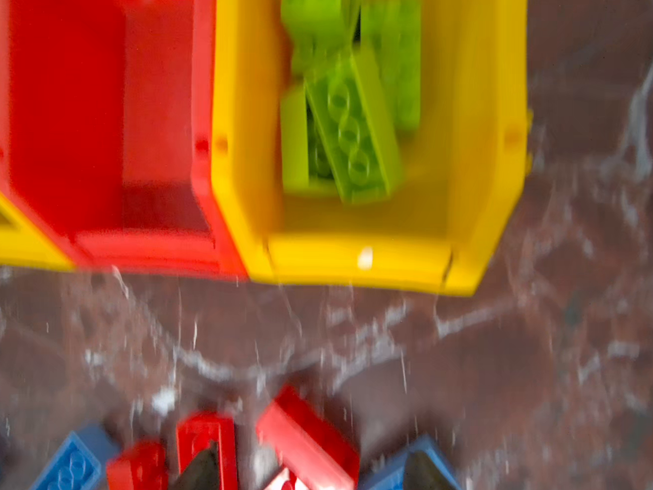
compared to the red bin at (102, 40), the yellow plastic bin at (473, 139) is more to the right in this shot.
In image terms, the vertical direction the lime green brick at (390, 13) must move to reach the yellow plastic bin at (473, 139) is down.
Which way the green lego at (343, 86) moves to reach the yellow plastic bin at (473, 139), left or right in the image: right.
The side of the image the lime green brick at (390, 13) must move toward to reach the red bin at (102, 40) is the left.
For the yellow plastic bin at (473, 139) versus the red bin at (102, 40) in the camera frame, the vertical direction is down.
